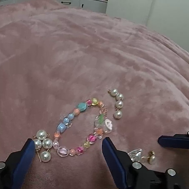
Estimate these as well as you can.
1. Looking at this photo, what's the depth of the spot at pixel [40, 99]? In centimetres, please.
15.6 centimetres.
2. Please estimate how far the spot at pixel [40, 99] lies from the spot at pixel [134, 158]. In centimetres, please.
14.0 centimetres.
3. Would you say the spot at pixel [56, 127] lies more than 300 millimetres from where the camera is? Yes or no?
No.
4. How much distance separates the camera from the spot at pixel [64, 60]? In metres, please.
0.222 metres.
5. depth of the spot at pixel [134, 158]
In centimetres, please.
13.4 centimetres.
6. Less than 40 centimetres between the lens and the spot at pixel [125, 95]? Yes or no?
Yes.
